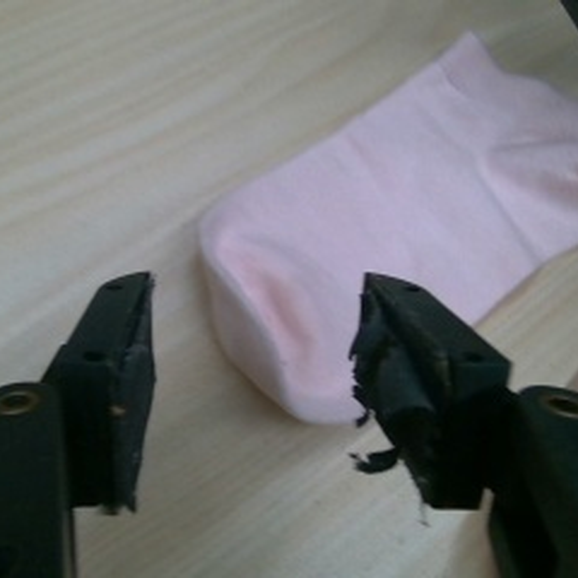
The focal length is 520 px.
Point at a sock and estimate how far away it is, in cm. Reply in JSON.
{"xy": [437, 181], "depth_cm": 18.6}
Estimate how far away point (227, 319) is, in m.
0.157
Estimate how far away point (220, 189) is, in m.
0.174
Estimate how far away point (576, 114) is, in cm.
20.8
